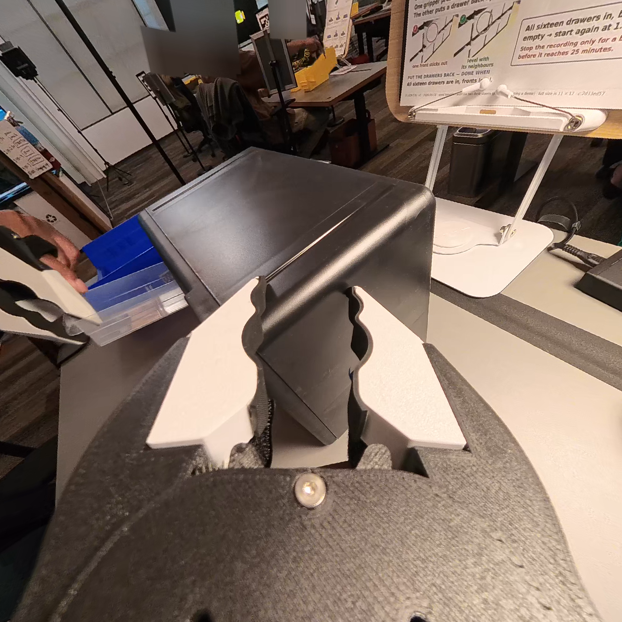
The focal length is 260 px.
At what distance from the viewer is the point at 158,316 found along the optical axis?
11.62 inches

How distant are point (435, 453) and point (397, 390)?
0.060 feet

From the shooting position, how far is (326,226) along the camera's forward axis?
170 mm

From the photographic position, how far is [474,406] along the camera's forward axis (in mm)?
72

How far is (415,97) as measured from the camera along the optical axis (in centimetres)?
36.6

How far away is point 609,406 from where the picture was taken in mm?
240

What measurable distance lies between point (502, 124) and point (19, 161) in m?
2.798

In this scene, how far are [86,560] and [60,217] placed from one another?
13.989ft

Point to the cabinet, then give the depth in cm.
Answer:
(303,218), 18.4 cm

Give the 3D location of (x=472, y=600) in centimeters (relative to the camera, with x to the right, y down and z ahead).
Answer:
(2.4, 4.3, 3.9)

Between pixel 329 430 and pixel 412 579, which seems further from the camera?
pixel 329 430

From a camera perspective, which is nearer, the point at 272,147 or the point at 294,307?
the point at 294,307

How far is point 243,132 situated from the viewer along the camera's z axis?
223.0cm

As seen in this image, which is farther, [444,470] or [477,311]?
[477,311]

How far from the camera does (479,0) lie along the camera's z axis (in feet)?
0.885

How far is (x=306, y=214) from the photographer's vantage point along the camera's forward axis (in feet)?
0.611

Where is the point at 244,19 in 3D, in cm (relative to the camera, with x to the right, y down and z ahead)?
(-117.9, -518.4, 464.2)

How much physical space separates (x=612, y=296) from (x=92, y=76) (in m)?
7.839
